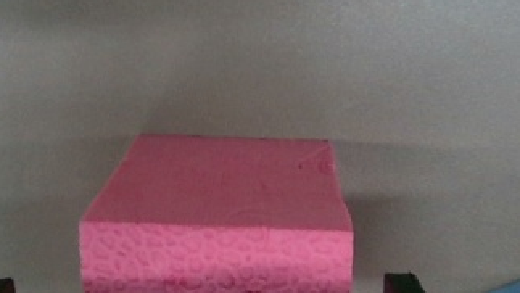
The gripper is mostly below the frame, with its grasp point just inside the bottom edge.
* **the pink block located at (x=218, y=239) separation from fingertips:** 3.9 cm
